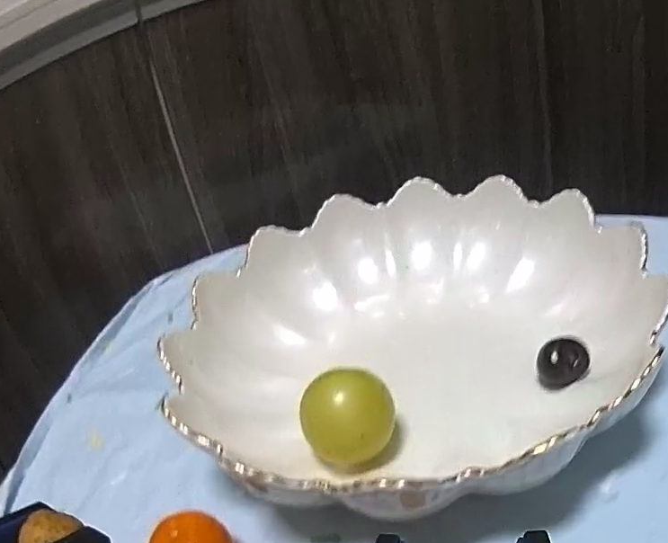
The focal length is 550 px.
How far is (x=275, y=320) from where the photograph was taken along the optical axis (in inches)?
15.05

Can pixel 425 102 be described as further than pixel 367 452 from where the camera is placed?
Yes

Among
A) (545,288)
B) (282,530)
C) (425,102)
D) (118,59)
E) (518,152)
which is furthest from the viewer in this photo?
(518,152)

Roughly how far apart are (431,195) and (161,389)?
244 millimetres

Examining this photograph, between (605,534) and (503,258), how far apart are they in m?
0.21

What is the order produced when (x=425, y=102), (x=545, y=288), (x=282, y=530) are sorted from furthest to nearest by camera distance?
(x=425, y=102) → (x=545, y=288) → (x=282, y=530)

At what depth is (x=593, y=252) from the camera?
0.32m

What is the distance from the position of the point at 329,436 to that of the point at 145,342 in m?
0.26

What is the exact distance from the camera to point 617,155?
55.6cm

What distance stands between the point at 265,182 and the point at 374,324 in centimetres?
28.8

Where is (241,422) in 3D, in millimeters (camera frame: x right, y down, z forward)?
(-54, 82, 302)

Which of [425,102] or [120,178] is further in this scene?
[425,102]

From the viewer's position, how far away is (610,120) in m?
0.55

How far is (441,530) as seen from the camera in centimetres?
22.9

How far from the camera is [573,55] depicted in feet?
1.88

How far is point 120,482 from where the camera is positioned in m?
0.32

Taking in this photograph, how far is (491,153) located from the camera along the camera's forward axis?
669mm

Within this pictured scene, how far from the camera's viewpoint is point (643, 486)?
213 mm

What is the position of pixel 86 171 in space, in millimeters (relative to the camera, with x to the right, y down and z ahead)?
(-267, -118, 550)

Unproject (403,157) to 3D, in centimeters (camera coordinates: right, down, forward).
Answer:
(7.6, -13.5, 64.4)

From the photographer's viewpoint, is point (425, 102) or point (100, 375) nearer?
point (100, 375)

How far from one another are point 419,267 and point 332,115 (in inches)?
10.67

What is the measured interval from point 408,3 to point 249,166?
249mm
